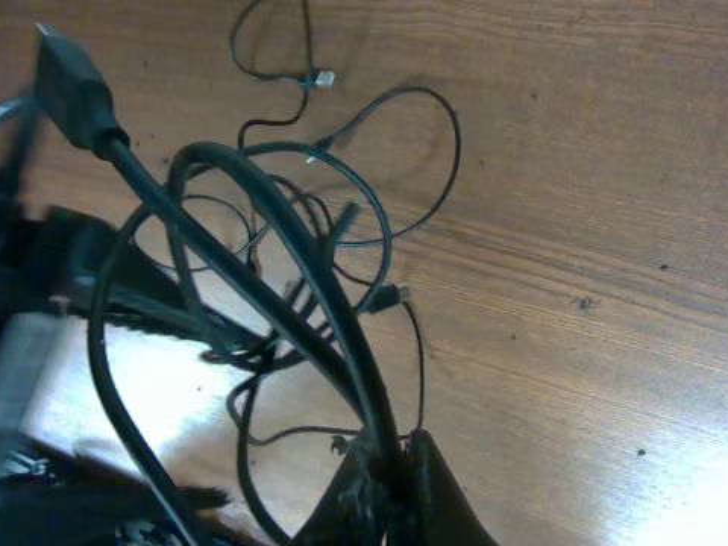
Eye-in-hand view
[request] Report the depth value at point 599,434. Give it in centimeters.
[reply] about 34.9 cm
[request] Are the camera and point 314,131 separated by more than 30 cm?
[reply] yes
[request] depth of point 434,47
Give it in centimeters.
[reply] about 36.7 cm
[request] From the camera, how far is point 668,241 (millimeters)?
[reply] about 317 mm
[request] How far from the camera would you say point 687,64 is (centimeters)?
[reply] about 30.1 cm
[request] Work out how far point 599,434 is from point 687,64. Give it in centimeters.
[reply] about 26.2 cm
